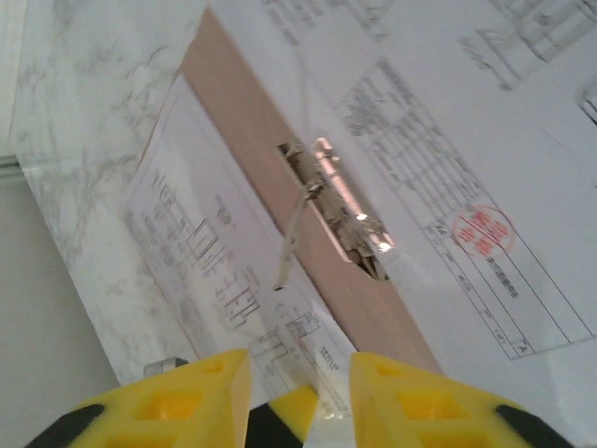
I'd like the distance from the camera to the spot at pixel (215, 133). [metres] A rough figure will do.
0.26m
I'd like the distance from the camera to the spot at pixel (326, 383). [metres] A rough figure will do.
0.26m
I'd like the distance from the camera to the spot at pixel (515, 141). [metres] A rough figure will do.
0.14m
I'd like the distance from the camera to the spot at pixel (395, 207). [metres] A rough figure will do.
0.19m
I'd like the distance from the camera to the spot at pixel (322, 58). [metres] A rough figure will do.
0.19m
